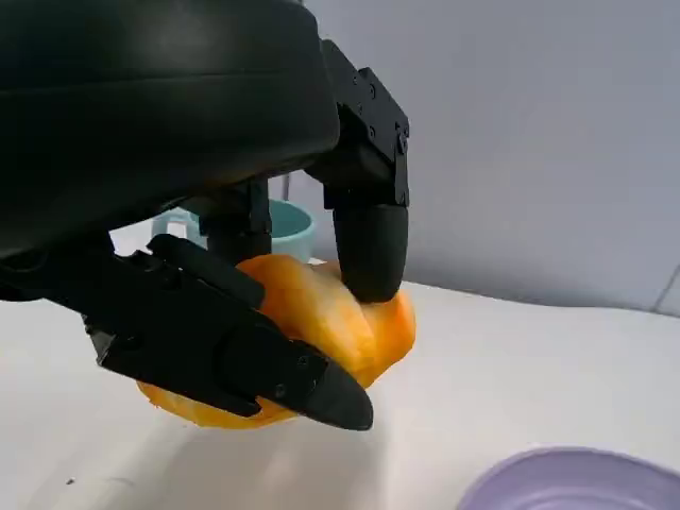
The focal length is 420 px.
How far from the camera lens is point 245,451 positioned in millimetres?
221

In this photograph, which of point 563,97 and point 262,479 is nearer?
point 262,479

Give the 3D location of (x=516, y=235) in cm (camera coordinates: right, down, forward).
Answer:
(17.2, -2.1, 41.9)

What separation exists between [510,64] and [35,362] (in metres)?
0.417

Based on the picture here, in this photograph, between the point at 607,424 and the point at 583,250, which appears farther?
the point at 583,250

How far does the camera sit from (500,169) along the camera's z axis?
0.393 metres

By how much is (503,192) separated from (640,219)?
126mm

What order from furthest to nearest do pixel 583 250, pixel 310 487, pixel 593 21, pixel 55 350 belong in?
1. pixel 583 250
2. pixel 593 21
3. pixel 55 350
4. pixel 310 487

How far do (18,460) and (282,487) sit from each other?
0.128m

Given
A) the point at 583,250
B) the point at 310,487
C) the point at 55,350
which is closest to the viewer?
the point at 310,487

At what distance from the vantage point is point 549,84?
35.5 centimetres

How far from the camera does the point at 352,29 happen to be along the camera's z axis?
36.5 cm

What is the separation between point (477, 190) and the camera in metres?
0.406

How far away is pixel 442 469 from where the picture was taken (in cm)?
22.6

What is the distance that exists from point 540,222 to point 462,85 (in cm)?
15.3

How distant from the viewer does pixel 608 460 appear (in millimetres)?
223

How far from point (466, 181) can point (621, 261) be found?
17.3cm

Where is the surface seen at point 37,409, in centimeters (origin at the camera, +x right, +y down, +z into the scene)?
(-17.0, 8.5, 22.8)

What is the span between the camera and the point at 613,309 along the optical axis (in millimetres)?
419

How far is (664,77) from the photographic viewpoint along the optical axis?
33.9 centimetres

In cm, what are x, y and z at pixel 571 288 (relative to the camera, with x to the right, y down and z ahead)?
(23.4, 3.3, 43.3)

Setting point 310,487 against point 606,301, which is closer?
point 310,487

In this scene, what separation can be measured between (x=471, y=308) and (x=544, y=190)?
13.3 centimetres
